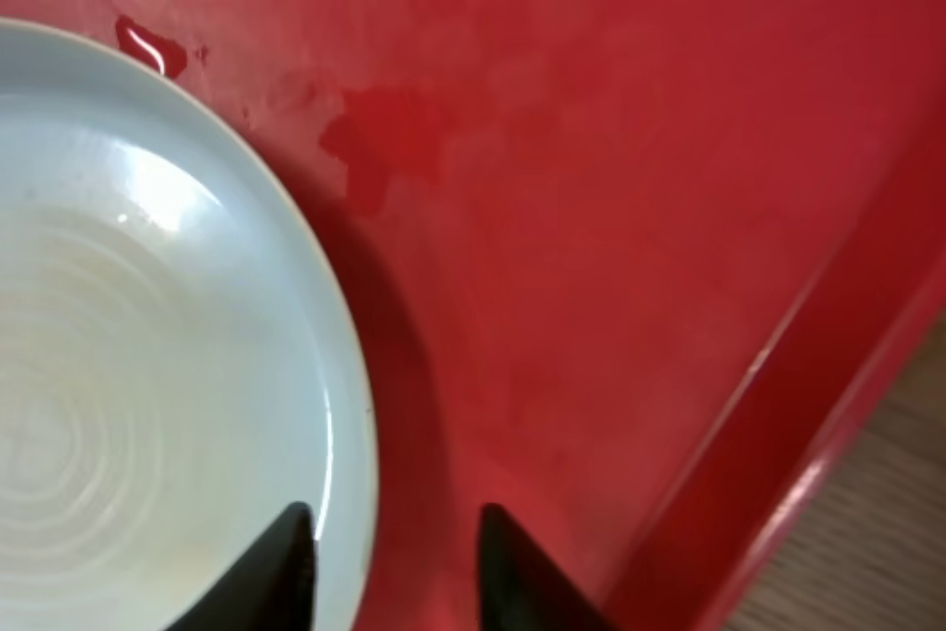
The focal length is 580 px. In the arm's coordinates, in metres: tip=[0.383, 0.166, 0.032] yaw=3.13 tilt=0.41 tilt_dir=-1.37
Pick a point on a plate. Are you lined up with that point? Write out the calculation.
Plate: pixel (98, 353)
Spot straight below the gripper: (411, 463)
Error right in the image ~ -0.069 m
Error up in the image ~ 0.026 m
Image right, in the arm's axes = (cos(yaw), sin(yaw)) = (cos(3.13), sin(3.13)) = (-1.000, 0.012)
Image up, in the arm's axes = (-sin(yaw), cos(yaw)) = (-0.012, -1.000)
Move = error right * image right + error up * image up = -0.069 * (-1.000, 0.012) + 0.026 * (-0.012, -1.000) = (0.069, -0.027) m
New position = tip + move = (0.383, 0.166) + (0.069, -0.027) = (0.452, 0.139) m
Length of the move = sqrt(0.069**2 + (-0.027)**2) = 0.074 m
Lined up (within 0.02 m)? 0.074 >= 0.02, so no
